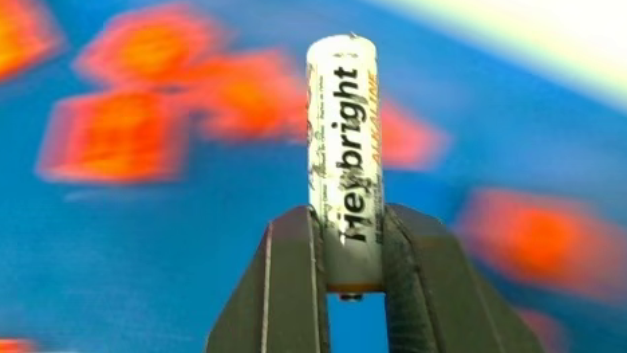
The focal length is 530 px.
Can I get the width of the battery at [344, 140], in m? 0.013 m
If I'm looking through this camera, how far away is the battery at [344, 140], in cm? 9.8 cm
